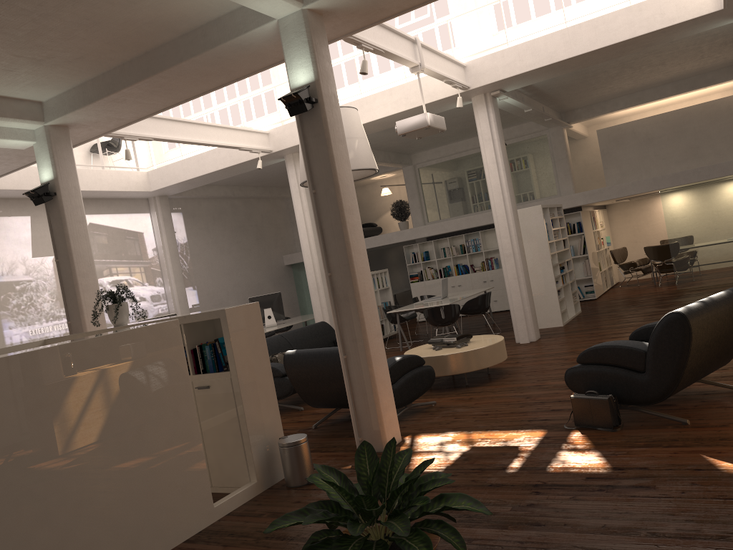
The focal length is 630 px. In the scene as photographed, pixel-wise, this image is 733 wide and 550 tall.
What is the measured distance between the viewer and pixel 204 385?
667 centimetres

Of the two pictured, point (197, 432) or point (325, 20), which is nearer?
point (197, 432)

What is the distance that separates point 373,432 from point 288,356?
6.49 feet

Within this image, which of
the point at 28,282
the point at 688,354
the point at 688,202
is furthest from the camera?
the point at 688,202

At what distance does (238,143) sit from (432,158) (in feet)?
27.1

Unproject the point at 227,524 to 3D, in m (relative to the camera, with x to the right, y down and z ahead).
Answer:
(-1.26, 2.26, 5.76)

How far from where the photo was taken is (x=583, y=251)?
17602 millimetres

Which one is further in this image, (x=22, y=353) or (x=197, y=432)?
(x=197, y=432)

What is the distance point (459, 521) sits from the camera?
16.1ft

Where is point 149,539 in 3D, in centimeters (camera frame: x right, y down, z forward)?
(-180, 219, 525)

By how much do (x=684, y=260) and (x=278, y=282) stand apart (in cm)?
1247

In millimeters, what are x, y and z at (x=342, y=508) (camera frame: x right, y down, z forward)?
(-161, 1569, 4261)

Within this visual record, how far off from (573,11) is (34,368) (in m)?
11.2

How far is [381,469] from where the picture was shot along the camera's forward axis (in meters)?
4.19

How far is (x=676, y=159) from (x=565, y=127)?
120 inches

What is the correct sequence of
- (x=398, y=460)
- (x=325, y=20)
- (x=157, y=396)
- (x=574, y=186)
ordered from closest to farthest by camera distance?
(x=398, y=460) → (x=157, y=396) → (x=325, y=20) → (x=574, y=186)

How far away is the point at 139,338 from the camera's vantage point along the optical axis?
5.48m

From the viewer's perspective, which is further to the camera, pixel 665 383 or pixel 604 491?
pixel 665 383

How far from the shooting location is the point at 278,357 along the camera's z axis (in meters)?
11.0

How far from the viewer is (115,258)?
1621 centimetres

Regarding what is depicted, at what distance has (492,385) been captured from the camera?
30.8 feet

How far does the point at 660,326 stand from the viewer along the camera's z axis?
6.08 m

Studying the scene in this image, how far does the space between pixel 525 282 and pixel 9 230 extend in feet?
36.5
